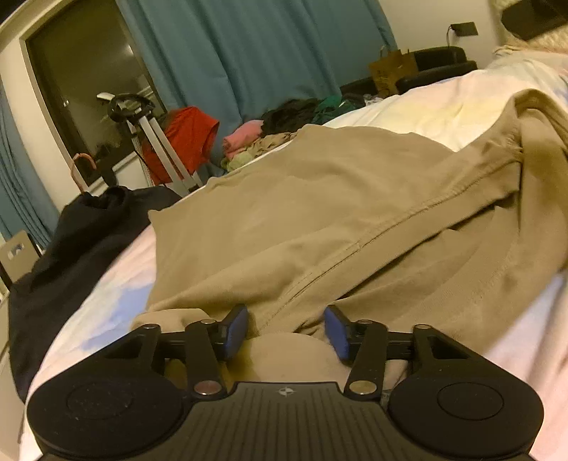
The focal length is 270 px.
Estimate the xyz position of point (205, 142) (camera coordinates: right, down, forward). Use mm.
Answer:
(-358, -449, 1060)

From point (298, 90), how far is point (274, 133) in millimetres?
384

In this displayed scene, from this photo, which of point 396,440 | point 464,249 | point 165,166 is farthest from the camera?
point 165,166

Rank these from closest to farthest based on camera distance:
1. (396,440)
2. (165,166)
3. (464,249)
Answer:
1. (396,440)
2. (464,249)
3. (165,166)

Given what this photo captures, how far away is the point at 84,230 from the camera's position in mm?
367

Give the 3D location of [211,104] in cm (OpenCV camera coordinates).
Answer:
(-37.5, -69.3, 114.3)

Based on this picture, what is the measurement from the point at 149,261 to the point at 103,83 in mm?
1591

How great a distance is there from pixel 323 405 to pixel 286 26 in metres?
1.608

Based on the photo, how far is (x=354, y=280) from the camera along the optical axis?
0.478 feet

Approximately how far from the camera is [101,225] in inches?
15.31

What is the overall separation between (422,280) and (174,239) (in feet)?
1.027

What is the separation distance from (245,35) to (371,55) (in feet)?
2.741

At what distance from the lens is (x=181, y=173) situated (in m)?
1.030

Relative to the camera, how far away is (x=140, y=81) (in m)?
1.177

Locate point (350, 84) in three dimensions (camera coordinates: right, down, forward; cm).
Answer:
(39.7, -99.4, 139.7)

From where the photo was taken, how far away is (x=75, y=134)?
118.8cm

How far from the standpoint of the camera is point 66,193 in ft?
4.199

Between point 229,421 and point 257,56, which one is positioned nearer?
point 229,421

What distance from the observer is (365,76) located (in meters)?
1.398

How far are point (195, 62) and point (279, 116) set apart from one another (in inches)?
20.47

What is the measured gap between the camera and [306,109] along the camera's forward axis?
118.9 centimetres

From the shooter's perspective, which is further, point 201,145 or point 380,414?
point 201,145
